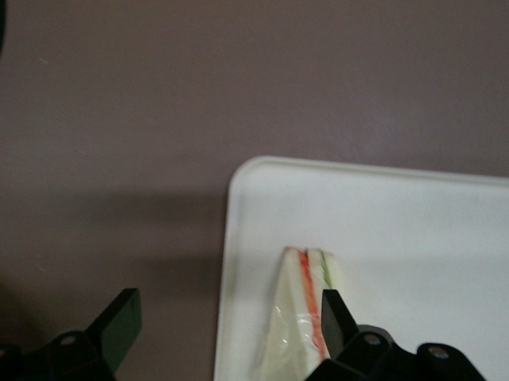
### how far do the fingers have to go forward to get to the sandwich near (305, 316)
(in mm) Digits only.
93

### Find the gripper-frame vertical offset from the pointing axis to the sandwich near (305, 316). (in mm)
down: 70

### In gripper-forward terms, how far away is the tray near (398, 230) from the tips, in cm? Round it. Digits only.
13

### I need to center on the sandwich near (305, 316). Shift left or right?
right

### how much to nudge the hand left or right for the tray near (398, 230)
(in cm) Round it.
right: 15

